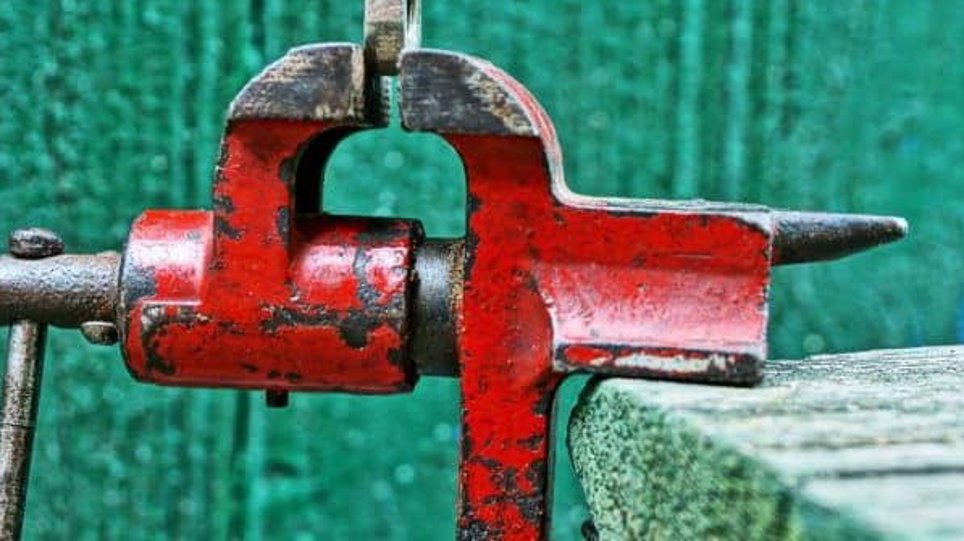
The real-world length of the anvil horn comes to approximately 0.025 metres.
